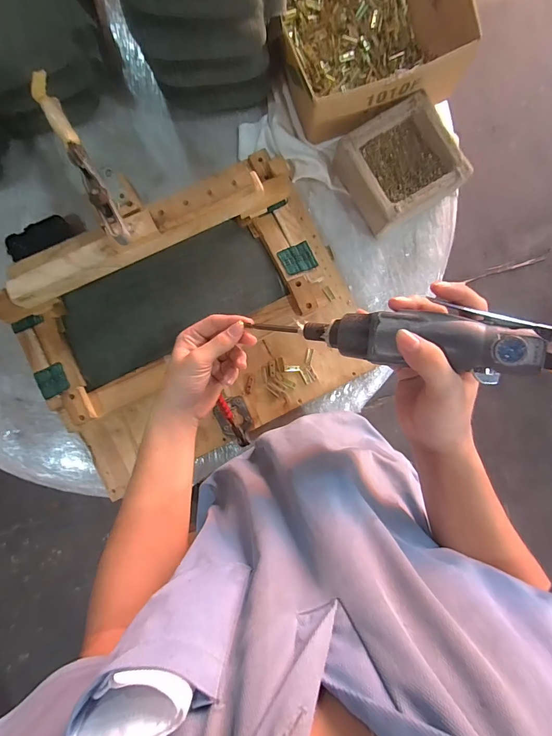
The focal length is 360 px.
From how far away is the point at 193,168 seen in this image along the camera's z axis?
709 millimetres

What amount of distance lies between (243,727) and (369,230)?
0.692 metres

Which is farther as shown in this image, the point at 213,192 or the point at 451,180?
the point at 451,180

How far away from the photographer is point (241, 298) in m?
0.614

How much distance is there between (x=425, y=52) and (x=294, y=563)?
0.884 metres

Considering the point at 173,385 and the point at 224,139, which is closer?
the point at 173,385

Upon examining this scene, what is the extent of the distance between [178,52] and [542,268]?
1.625 metres

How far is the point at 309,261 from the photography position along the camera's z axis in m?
0.617

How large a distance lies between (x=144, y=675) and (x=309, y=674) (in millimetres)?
79

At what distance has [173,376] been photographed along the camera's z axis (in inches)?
16.00

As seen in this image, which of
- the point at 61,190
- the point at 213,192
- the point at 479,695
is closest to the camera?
the point at 479,695

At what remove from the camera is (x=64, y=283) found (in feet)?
1.827

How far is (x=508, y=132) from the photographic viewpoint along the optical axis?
1639 mm

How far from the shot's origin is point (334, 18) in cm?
67.0

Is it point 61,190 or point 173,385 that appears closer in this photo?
point 173,385

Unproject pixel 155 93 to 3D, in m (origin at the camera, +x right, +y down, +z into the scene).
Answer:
(-0.226, -0.517, 0.687)

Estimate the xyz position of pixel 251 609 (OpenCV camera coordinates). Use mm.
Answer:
(-15, 144, 217)

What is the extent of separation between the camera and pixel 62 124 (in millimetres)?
485

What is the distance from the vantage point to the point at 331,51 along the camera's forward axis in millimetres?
681

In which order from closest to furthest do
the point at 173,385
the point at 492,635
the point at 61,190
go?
the point at 492,635 → the point at 173,385 → the point at 61,190

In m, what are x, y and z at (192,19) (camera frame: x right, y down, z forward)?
(-0.115, -0.482, 0.504)

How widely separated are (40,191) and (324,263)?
54.3 cm

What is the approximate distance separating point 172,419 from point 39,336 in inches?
14.22
